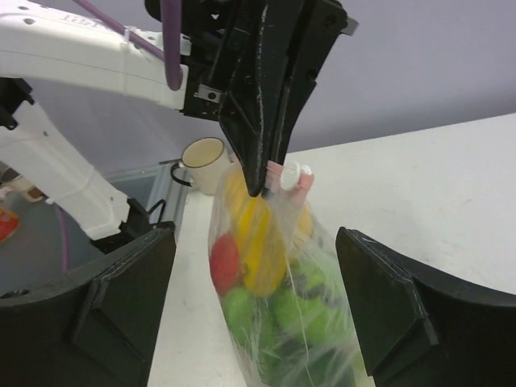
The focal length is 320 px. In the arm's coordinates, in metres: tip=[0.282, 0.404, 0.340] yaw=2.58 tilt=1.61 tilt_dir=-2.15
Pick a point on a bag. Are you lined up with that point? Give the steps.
Bag: pixel (322, 322)
Going straight down, the gripper lands at: (285, 327)
Gap right in the image ≈ 0.028 m
Gap up in the image ≈ 0.004 m
Image right, in the arm's axes = (cos(yaw), sin(yaw)) = (cos(2.58), sin(2.58)) = (-0.846, 0.533)
Image up, in the arm's axes = (-sin(yaw), cos(yaw)) = (-0.533, -0.846)
Move = gap right × image right + gap up × image up = 0.028 × (-0.846, 0.533) + 0.004 × (-0.533, -0.846) = (-0.026, 0.012) m
New position = tip + move = (0.282, 0.404) + (-0.026, 0.012) = (0.256, 0.416) m
Distance to move = √((-0.026)² + 0.012²) = 0.029 m
Lined up (within 0.02 m)? 0.029 ≥ 0.02, so no
